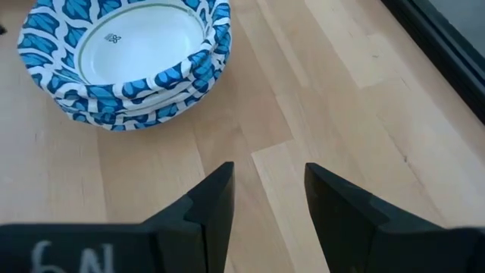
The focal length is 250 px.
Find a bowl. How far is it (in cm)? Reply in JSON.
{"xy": [125, 57], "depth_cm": 24.2}
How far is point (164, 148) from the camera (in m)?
0.231
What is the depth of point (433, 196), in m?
0.207
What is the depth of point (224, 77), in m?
0.265
